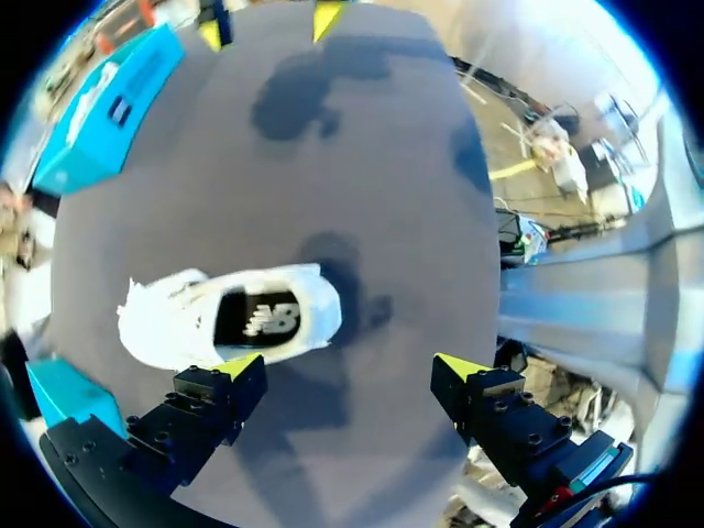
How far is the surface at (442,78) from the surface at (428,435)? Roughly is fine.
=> 25 in.
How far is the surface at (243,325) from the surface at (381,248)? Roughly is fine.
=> 7 in.
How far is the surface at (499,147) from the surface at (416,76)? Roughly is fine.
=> 55 in.
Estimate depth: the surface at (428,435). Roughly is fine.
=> 10 in.
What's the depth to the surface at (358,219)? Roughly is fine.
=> 11 in.
